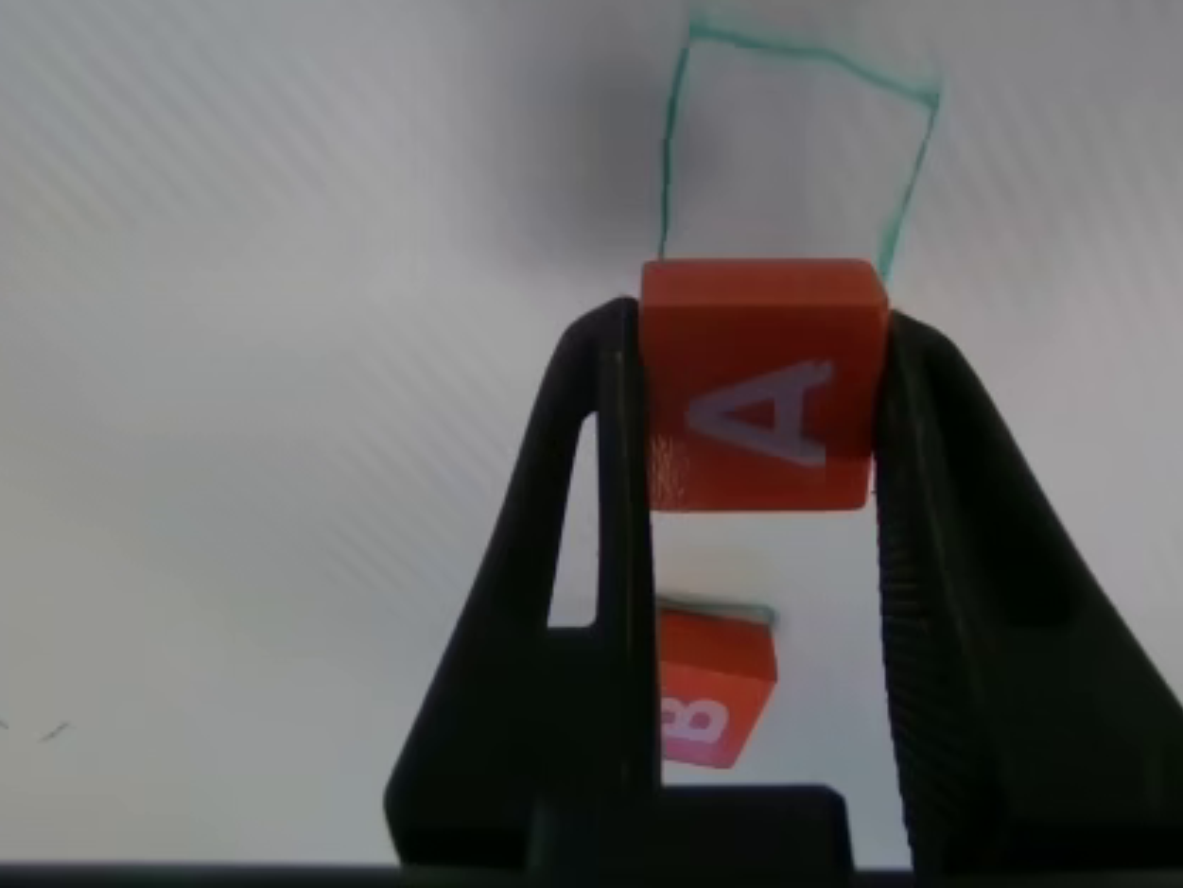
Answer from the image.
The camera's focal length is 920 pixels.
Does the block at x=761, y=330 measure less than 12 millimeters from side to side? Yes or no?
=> no
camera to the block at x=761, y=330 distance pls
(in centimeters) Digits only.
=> 10.6
